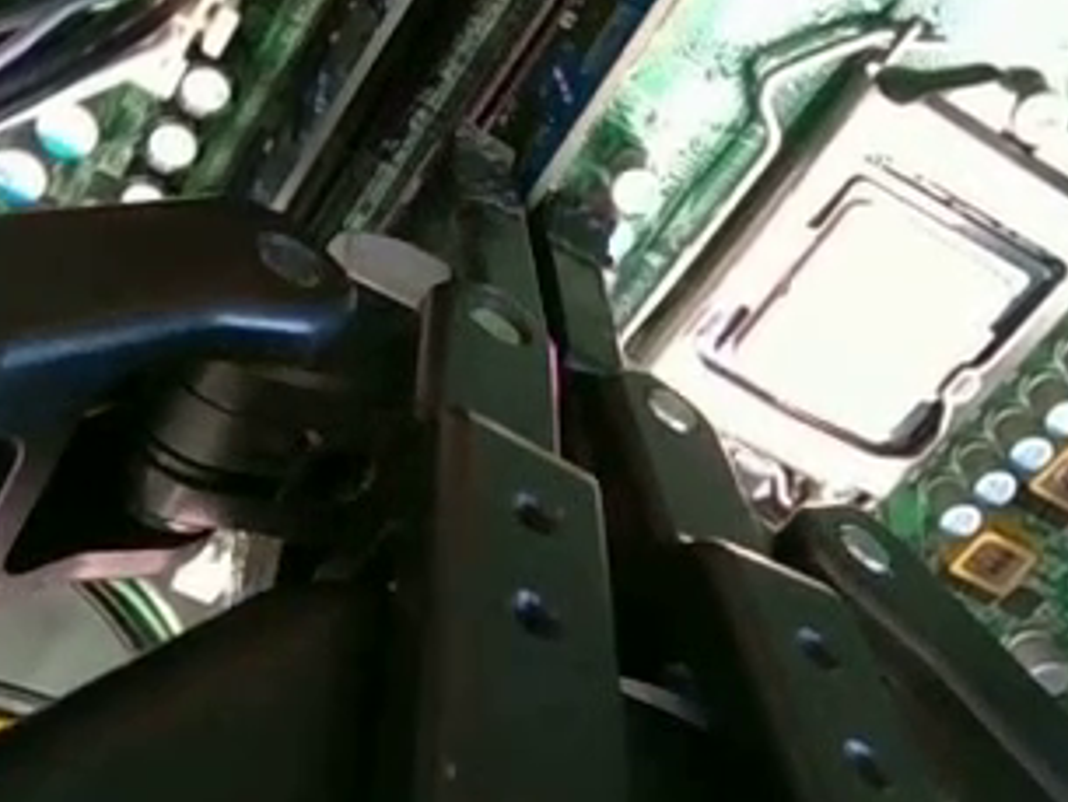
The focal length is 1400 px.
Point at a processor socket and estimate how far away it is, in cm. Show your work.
Pixel: (901, 253)
Edge pixels: (745, 443), (1003, 138)
Size in pixels = sqrt((1003 - 745)^2 + (443 - 138)^2) = 399 px
Real size ≈ 5.4 cm
Depth = focal length * real size / size in pixels = 1400 * 5.4 / 399 = 18.9 cm
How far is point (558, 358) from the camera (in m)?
0.134
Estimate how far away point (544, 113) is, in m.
0.173
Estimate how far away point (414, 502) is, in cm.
9.5
